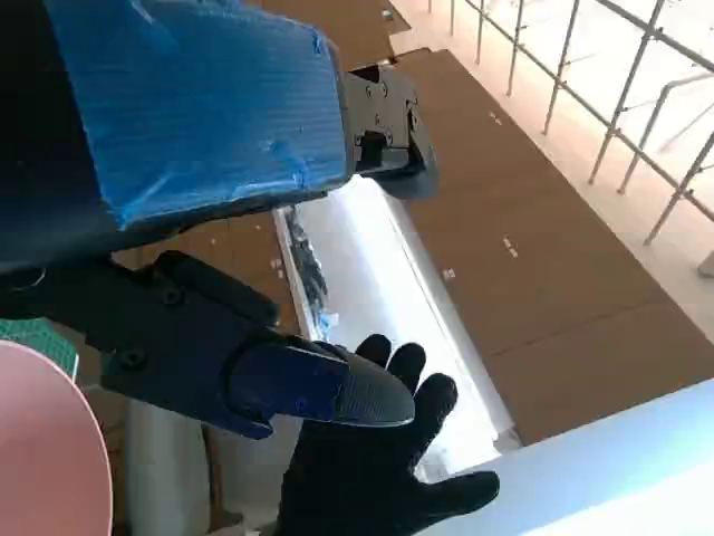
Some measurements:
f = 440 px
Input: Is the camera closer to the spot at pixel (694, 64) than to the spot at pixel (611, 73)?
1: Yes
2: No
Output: 1
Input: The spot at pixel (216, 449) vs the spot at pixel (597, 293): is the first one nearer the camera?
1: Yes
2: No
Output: 1
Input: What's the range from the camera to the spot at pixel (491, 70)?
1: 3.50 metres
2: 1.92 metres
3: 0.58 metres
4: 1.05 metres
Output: 1
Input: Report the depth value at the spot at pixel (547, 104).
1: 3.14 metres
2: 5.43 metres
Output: 1
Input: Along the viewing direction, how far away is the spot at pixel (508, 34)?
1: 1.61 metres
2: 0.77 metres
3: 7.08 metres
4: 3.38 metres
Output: 4
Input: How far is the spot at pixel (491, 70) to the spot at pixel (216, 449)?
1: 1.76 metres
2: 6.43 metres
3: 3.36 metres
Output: 3
